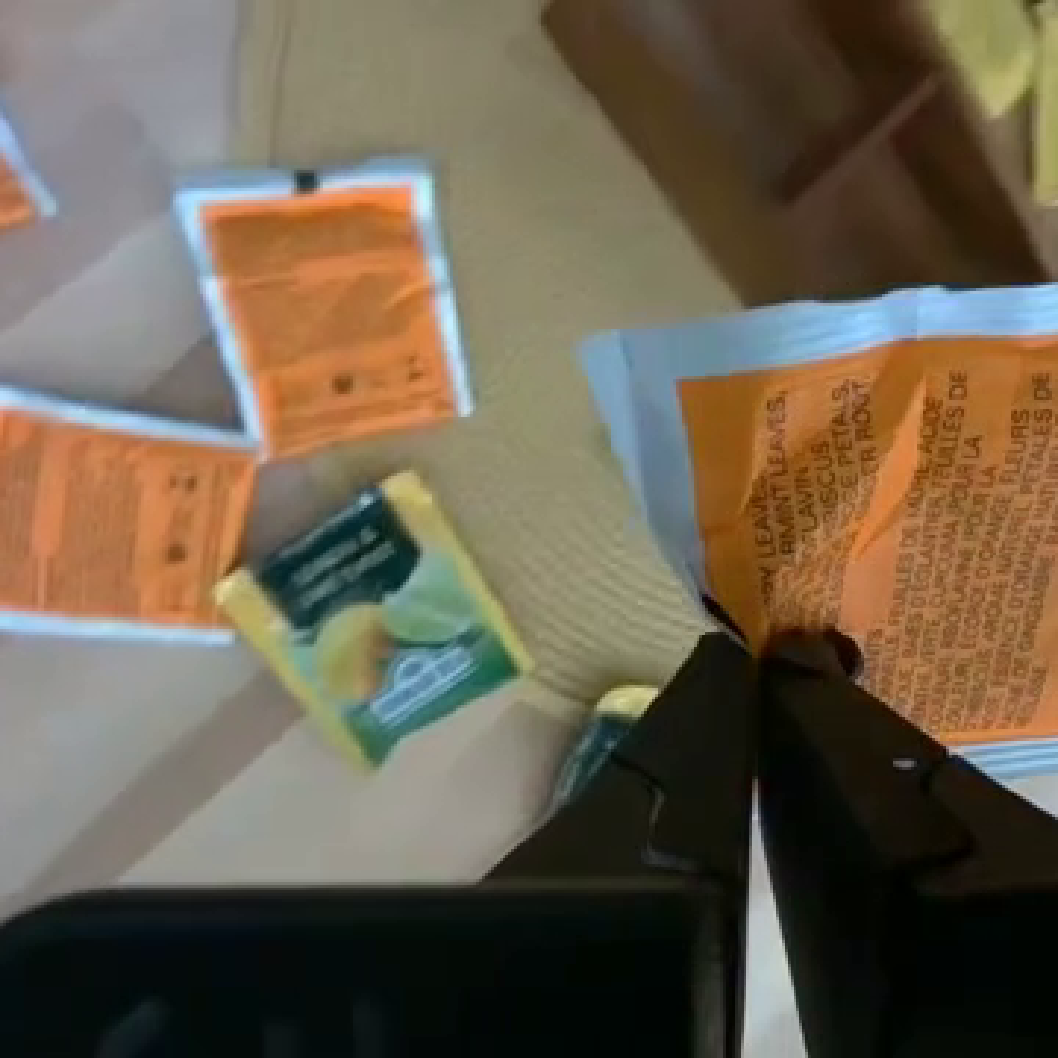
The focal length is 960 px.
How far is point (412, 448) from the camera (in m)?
0.284
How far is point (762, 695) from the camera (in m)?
0.090
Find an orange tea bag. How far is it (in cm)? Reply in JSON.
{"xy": [318, 251], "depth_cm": 26.0}
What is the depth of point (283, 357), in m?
0.261
